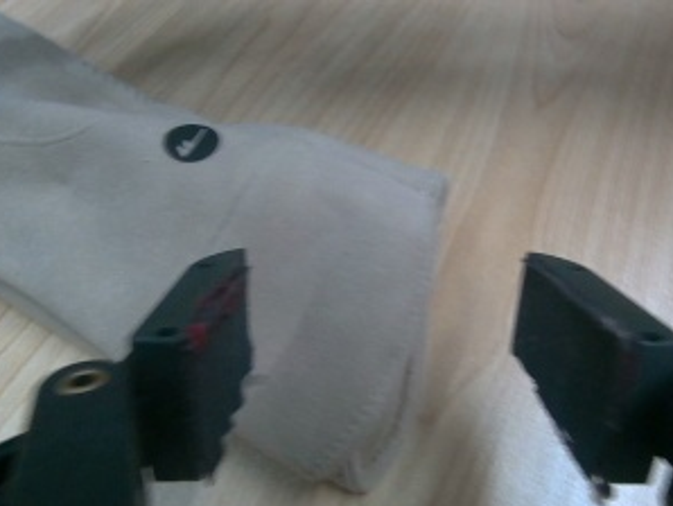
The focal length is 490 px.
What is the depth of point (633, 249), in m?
0.144
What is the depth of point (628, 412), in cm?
7.1
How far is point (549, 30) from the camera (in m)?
0.206
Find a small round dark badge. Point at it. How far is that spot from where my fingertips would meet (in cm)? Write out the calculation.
Where the fingertips would meet: pixel (383, 299), depth ≈ 11.2 cm
Small round dark badge: pixel (188, 134), depth ≈ 13.3 cm
Forward = object depth - fingertip depth = 13.3 - 11.2 = 2.1 cm
Right of the fingertips ≈ -5.1 cm
Down from the fingertips ≈ -4.4 cm
Distance = √(forward² + right² + down²) = √(2.1² + (-5.1)² + (-4.4)²) = 7.1 cm
